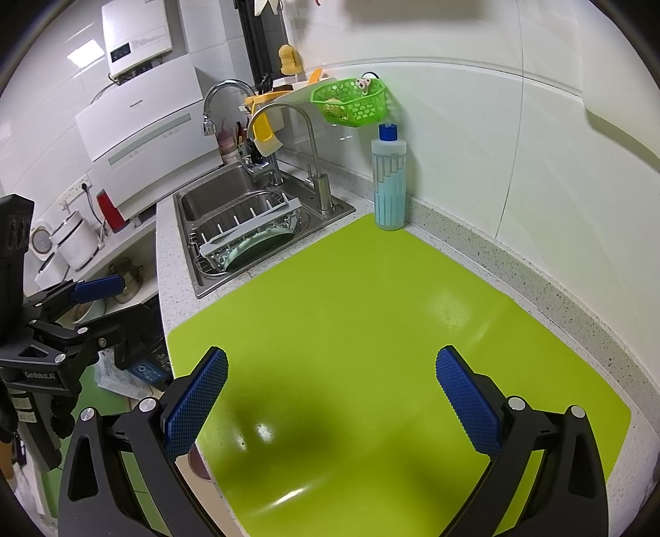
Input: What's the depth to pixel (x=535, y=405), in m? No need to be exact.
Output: 0.23
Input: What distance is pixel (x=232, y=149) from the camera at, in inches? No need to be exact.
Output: 40
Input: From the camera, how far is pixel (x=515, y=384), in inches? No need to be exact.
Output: 10
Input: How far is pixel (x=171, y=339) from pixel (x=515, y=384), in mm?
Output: 556
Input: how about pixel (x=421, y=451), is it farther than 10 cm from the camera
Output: yes
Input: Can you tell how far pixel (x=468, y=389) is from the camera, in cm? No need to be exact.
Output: 8
